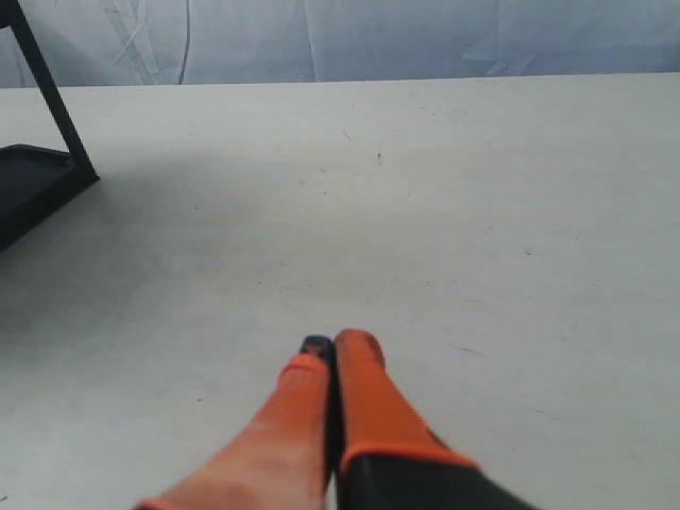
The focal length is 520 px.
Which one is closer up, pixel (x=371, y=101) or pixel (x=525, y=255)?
pixel (x=525, y=255)
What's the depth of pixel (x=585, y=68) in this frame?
Its depth is about 656 mm.
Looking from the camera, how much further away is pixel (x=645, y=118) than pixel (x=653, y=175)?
Looks like 75 mm.
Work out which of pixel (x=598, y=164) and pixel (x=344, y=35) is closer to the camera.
It looks like pixel (x=598, y=164) is nearer.
